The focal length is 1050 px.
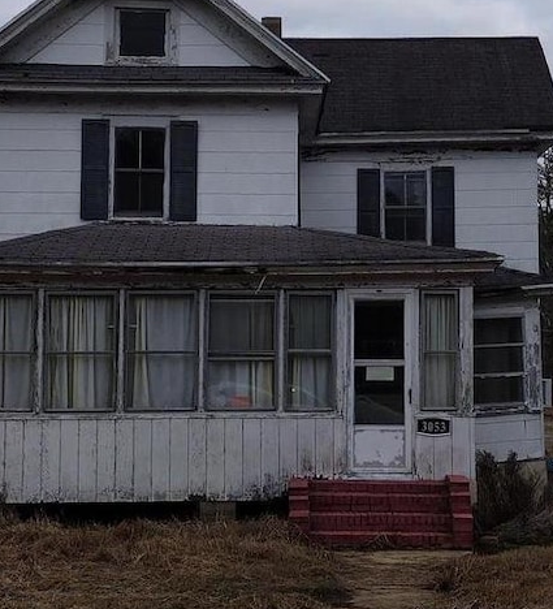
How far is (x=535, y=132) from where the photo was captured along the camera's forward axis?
16.3m

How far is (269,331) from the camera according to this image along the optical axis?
13.0m

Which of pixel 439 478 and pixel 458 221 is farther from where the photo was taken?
pixel 458 221

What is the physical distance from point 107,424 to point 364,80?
816cm

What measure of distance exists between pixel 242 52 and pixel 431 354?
5.18 meters

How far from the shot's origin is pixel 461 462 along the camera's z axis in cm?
1256

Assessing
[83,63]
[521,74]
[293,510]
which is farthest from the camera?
[521,74]

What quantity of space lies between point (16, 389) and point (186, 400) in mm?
2044

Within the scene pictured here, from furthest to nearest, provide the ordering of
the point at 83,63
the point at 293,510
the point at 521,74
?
the point at 521,74 > the point at 83,63 > the point at 293,510

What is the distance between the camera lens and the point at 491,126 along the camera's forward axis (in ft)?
54.0

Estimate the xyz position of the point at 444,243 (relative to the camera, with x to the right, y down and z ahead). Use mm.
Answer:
(2620, -945, 16314)

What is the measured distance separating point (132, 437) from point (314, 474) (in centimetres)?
222

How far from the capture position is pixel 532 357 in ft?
49.2

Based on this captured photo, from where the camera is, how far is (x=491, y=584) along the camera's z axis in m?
9.04

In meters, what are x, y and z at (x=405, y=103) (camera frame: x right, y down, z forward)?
(2.11, -3.29, 17.11)

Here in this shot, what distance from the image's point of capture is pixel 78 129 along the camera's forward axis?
14838mm

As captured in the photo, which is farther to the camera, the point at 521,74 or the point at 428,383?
the point at 521,74

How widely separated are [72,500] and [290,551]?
325cm

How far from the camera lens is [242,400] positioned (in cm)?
1296

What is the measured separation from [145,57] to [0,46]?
1947mm

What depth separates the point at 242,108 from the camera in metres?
14.9

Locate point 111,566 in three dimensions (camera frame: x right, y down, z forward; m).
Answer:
(-1.57, 2.49, 10.13)
